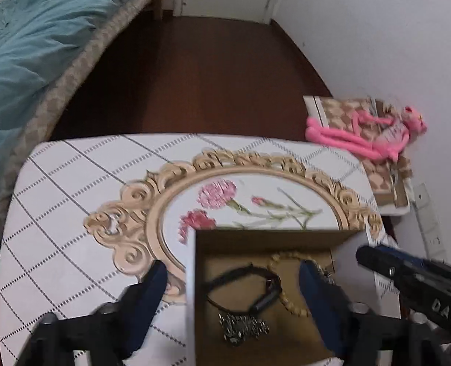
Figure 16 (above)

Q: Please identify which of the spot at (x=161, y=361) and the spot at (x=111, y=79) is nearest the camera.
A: The spot at (x=161, y=361).
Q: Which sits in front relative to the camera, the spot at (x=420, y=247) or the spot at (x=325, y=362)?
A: The spot at (x=325, y=362).
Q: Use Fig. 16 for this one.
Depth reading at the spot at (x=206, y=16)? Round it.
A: About 172 centimeters.
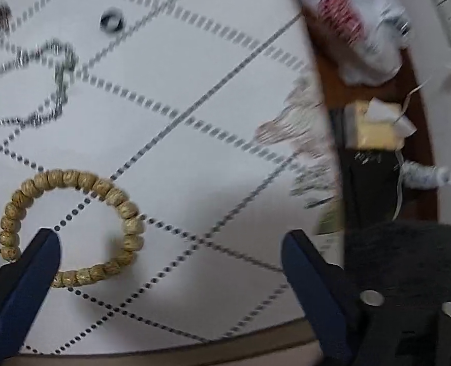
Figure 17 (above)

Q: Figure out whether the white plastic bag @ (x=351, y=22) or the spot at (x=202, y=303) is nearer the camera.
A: The spot at (x=202, y=303).
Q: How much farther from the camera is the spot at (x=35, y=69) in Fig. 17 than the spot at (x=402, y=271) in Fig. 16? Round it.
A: 4 centimeters.
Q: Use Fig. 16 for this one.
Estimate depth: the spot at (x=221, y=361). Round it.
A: About 16 centimeters.
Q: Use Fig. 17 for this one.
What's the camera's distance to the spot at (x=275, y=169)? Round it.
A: About 17 centimeters.
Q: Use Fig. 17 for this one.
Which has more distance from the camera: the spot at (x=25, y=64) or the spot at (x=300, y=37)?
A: The spot at (x=300, y=37).
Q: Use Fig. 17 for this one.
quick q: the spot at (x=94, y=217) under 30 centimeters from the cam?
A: Yep.
